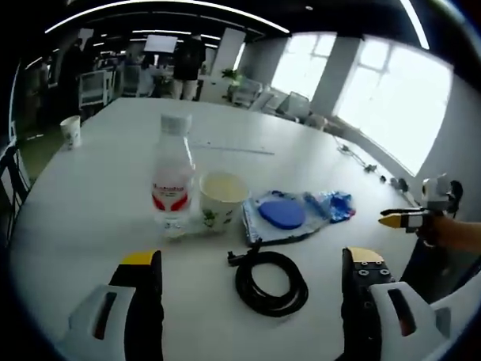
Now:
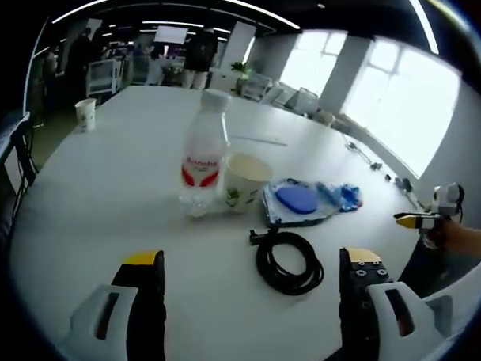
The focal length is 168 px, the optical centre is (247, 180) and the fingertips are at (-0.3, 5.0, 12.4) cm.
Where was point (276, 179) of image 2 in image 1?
[259, 193]
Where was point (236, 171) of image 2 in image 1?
[209, 192]
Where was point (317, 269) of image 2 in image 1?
[302, 288]
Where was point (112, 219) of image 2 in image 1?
[95, 241]
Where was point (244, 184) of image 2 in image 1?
[218, 205]
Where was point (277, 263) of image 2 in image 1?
[256, 285]
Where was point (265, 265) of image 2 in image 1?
[245, 287]
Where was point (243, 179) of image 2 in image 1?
[216, 200]
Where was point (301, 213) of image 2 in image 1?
[285, 228]
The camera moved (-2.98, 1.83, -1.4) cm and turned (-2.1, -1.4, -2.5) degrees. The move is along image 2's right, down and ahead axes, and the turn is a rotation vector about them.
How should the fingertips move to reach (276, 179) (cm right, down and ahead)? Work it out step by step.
Match in image 1: (259, 193)
Lens distortion: small
Corrected for the turn = (259, 193) rotated by (2.1, 1.4, 2.5) degrees = (263, 187)
Shift in x = 263 − 276 = -13 px
Pixels from centre = 263 − 247 = 16 px
Depth = (focal length × move right − pixels from centre × move ahead) ÷ shift = (168 × (-2.98) − 16 × (-1.4)) ÷ (-13) = (-500.64 − (-22.4)) ÷ (-13) = -478.24 ÷ (-13) = 36.8 cm
Right of the camera ≈ 6.4 cm
Down from the camera ≈ -0.4 cm
Offset = (right, down, depth) − fingertips = (6.4, -0.4, 36.8) − (-0.3, 5.0, 12.4) = (6.7, -5.4, 24.4) cm
Would the fingertips close on that exact spot? no
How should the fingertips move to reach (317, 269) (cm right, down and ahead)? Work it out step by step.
Match in image 1: (302, 288)
Lens distortion: too large to triangulate
Estimated depth ≈ 22.1 cm
Right of the camera ≈ 11.0 cm
Down from the camera ≈ 13.9 cm
Offset = (right, down, depth) − fingertips = (11.0, 13.9, 22.1) − (-0.3, 5.0, 12.4) = (11.3, 8.9, 9.7) cm
Would the fingertips close on that exact spot? no
